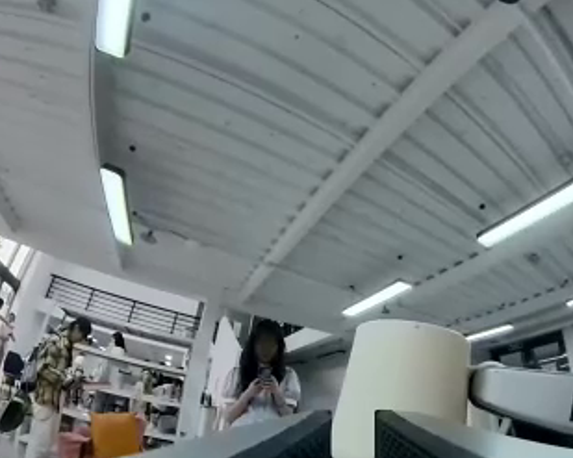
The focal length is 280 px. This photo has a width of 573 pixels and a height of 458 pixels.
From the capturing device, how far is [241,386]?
1.498 m

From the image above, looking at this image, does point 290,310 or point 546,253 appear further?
point 290,310

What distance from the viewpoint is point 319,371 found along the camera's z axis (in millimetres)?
6174

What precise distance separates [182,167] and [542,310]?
6.014 m

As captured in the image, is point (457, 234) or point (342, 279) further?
point (342, 279)

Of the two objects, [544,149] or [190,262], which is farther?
[190,262]

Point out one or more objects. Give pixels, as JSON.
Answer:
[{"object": "cup", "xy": [399, 399]}]

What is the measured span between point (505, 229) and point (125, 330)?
478.6cm

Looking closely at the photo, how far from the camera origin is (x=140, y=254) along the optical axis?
418.7cm

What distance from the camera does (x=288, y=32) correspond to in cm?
158.0

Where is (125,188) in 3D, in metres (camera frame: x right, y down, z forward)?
(-1.379, -0.372, 2.361)

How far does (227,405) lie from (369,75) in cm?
219.6

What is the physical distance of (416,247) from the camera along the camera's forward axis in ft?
9.848

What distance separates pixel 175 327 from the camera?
294.97 inches

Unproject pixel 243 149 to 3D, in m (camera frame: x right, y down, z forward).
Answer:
(-0.359, -0.659, 2.365)

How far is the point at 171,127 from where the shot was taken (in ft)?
7.483

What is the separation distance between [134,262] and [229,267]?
165.0 cm

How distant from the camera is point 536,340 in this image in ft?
13.926
